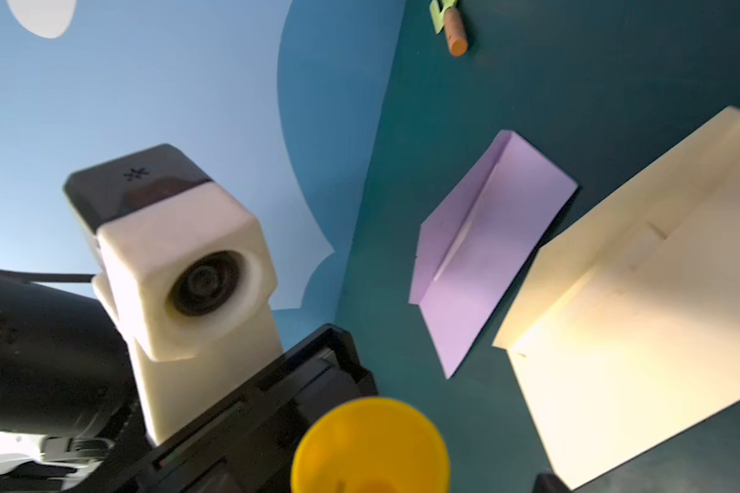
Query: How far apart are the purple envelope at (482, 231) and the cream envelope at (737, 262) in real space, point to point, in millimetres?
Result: 224 millimetres
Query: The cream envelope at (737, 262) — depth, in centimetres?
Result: 21.8 centimetres
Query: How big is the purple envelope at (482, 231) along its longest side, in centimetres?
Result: 21.2 centimetres
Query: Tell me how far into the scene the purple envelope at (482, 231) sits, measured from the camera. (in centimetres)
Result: 42.4 centimetres
